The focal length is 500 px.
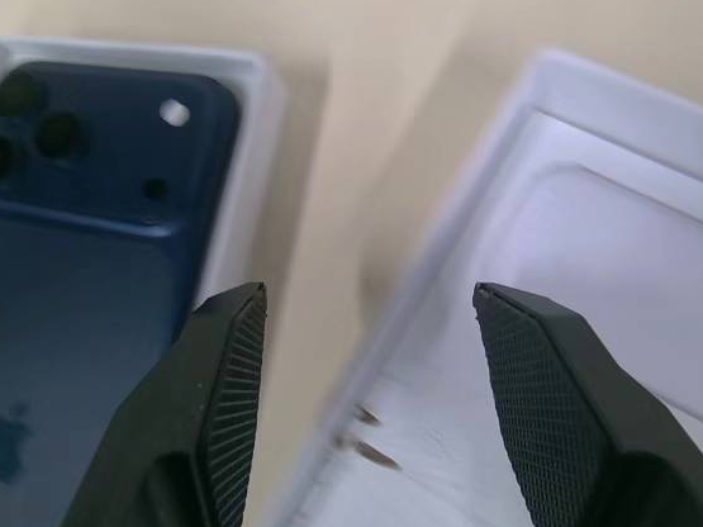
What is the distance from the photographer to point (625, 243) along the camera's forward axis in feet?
0.37

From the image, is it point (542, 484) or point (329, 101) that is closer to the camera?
point (542, 484)

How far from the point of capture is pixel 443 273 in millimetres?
118

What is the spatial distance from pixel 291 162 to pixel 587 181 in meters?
0.07

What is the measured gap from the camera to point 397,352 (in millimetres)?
117

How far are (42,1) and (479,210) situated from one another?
0.16 metres

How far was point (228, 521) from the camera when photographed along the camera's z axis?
6.7 centimetres

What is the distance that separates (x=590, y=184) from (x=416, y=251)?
43mm

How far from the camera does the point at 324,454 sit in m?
0.12

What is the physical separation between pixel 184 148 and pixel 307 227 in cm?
3.7

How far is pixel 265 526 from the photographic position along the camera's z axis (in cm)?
11.9

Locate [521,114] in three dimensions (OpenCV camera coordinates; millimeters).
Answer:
(41, -36, 122)

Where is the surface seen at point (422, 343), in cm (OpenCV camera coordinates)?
(1.6, 1.8, 11.6)

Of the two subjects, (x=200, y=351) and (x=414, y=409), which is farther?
(x=414, y=409)

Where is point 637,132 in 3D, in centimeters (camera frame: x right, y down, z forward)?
(6.6, -3.0, 11.7)

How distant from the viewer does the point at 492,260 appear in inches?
4.58

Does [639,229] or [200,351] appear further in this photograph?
[639,229]

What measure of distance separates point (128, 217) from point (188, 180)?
0.060 ft

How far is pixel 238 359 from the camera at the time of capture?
73 mm

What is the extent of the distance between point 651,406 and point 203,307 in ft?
0.21

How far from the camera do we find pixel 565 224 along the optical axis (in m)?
0.12
